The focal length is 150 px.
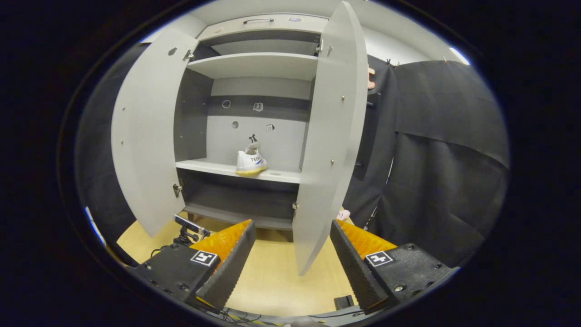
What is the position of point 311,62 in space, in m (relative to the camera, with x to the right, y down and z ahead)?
(0.067, -0.386, 0.357)

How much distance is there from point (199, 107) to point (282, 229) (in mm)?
686

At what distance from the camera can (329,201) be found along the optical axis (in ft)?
0.616

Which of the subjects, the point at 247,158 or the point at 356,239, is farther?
the point at 247,158

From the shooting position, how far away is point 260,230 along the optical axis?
61.6 cm

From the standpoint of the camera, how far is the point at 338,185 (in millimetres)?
169

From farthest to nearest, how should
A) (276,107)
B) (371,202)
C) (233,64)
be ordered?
(371,202)
(276,107)
(233,64)

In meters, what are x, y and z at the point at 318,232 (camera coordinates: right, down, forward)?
(0.044, 0.122, 0.212)

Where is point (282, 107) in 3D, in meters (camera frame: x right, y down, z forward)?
(-0.040, -0.303, 0.612)

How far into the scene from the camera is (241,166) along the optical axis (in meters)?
0.392

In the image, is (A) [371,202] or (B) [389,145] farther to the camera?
(A) [371,202]

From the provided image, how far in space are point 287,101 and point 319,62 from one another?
316mm

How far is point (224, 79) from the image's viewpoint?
1.789 ft

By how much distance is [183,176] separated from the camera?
1.572ft

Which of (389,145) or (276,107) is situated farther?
(389,145)

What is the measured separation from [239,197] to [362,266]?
67.1 cm

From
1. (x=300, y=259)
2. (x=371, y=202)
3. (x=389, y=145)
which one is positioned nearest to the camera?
(x=300, y=259)

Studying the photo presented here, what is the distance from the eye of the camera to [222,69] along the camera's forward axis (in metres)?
0.415

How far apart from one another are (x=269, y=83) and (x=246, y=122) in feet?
0.788

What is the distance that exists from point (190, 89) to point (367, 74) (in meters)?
0.607

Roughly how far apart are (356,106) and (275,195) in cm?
65.6

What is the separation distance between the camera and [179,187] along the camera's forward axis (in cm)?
44.4

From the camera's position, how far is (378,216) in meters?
1.051
